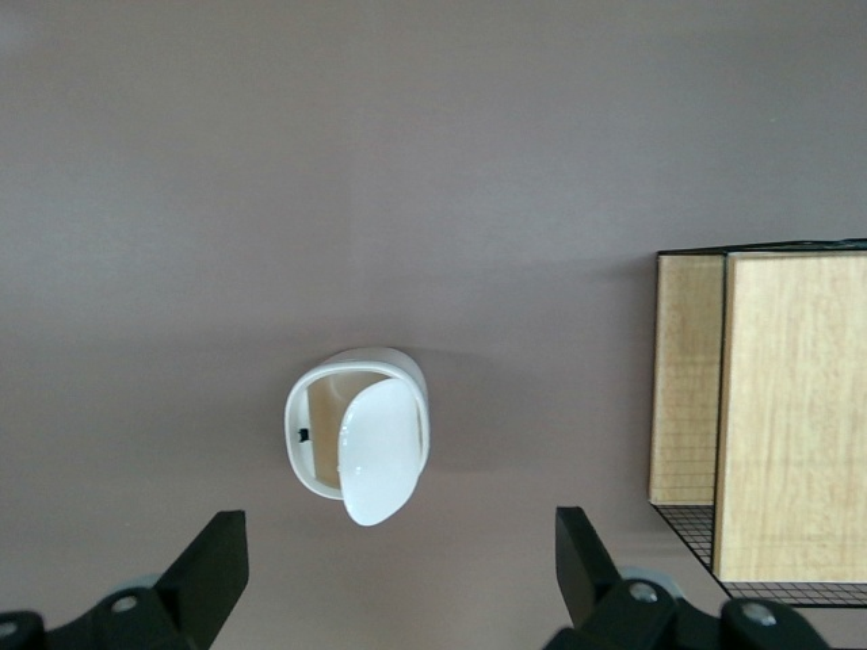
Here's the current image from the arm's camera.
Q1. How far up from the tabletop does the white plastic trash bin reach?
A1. ~176 millimeters

